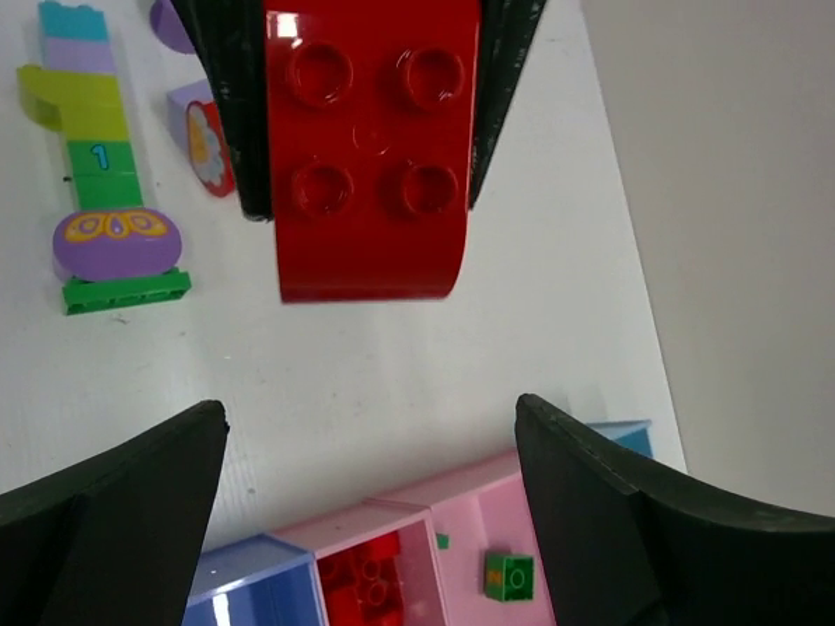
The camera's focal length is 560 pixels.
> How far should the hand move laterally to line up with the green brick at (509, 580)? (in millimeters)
Right: 93 millimeters
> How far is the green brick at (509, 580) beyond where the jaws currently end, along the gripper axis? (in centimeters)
4.2 centimeters
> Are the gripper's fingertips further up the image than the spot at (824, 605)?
Yes
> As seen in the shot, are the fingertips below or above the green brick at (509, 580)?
Above
